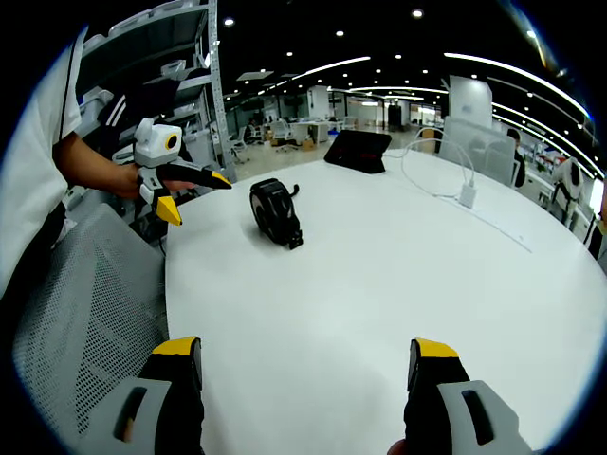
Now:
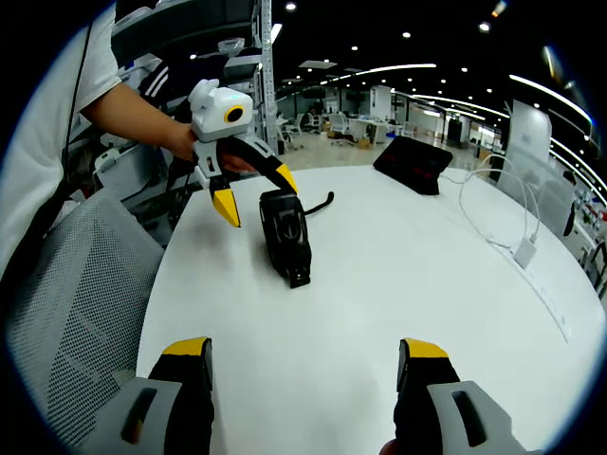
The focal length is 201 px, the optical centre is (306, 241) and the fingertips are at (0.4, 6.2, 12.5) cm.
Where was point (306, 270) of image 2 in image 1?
[298, 234]
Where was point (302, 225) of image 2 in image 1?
[290, 200]
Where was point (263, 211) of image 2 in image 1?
[256, 197]
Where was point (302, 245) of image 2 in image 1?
[291, 217]
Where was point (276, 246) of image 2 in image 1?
[272, 221]
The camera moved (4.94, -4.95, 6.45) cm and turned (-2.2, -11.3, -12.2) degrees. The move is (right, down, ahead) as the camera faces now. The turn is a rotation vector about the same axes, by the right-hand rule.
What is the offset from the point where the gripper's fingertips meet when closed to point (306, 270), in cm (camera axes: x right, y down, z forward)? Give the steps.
Match in image 1: (298, 234)
Lens distortion: small
Without the rotation = (298, 234) rotated by (2.2, 11.3, 12.2) degrees = (340, 229)
Parallax in y = 229 − 270 = -41 px
Pixels from centre = 229 − 241 = -12 px
Depth = (focal length × move down − pixels from centre × move ahead) / parallax = (201 × (-4.95) − (-12) × 6.45) / (-41) = (-994.95 − (-77.4)) / (-41) = -917.55 / (-41) = 22.4 cm
Right of the camera = (x − centre x) × depth / focal length = (306 − 306) × 22.4 / 201 = 0.0 cm
Down from the camera = (y − centre y) × depth / focal length = (270 − 241) × 22.4 / 201 = 3.2 cm
From the fingertips = (right, down, depth) − fingertips = (0.0, 3.2, 22.4) − (0.4, 6.2, 12.5) = (-0.4, -3.0, 9.9) cm
Between the fingers? no
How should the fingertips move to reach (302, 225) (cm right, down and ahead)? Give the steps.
Match in image 1: (290, 200)
Lens distortion: small
Without the rotation = (290, 200) rotated by (2.2, 11.3, 12.2) degrees = (340, 193)
Parallax in x = 340 − 302 = 38 px
Pixels from centre = 340 − 306 = 34 px
Depth = (focal length × move right − pixels from centre × move ahead) / parallax = (201 × 4.94 − 34 × 6.45) / 38 = (992.94 − 219.3) / 38 = 773.64 / 38 = 20.4 cm
Right of the camera = (x − centre x) × depth / focal length = (302 − 306) × 20.4 / 201 = -0.4 cm
Down from the camera = (y − centre y) × depth / focal length = (225 − 241) × 20.4 / 201 = -1.6 cm
From the fingertips = (right, down, depth) − fingertips = (-0.4, -1.6, 20.4) − (0.4, 6.2, 12.5) = (-0.8, -7.8, 7.9) cm
Between the fingers? no
